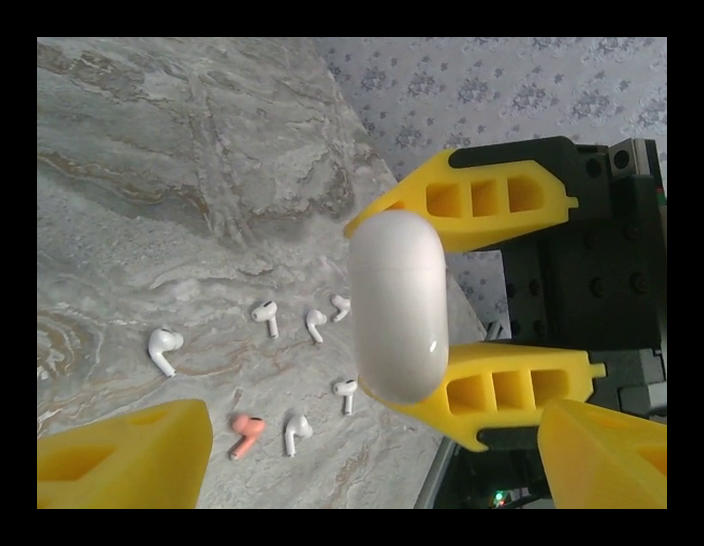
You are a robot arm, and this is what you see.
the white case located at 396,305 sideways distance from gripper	0.5 centimetres to the right
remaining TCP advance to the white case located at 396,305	0.9 centimetres
